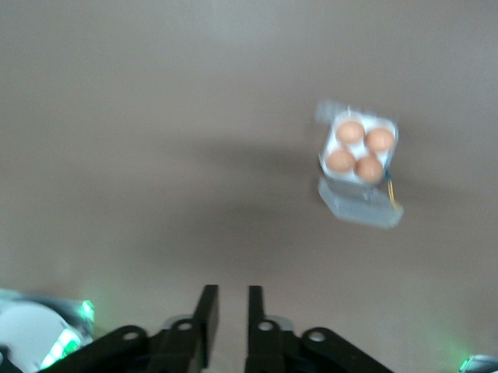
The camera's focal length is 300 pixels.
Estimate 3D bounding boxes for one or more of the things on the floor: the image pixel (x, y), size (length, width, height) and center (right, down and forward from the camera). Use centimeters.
1. clear plastic egg carton: [336, 115], [12.4, 10.6, 3.6], [16.0, -6.2, 46.7] cm

